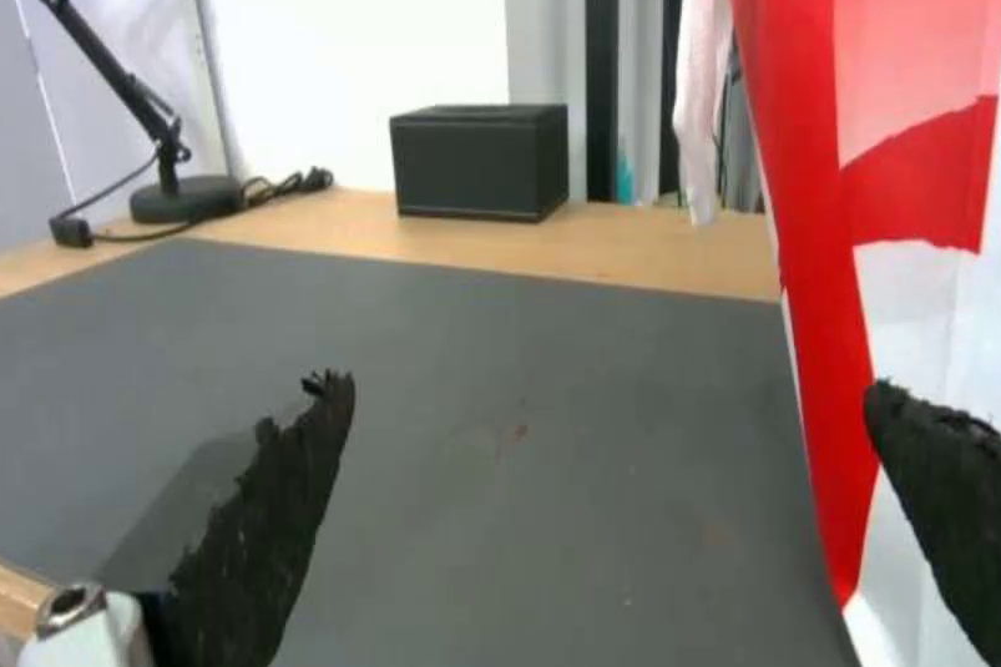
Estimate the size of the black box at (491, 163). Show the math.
Actual span: about 22.6 cm
Edges: (394, 163), (567, 163)
Span in pixels = 567 - 394 = 173 px
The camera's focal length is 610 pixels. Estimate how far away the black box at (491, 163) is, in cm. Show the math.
Distance from the camera = focal length * actual span / span in pixels = 610 * 22.6 / 173 = 79.7 cm
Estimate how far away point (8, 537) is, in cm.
32.7
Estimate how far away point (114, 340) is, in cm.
52.3
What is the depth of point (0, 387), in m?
0.46
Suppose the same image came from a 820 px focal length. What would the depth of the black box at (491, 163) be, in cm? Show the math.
Distance from the camera = focal length * actual span / span in pixels = 820 * 22.6 / 173 = 107.1 cm
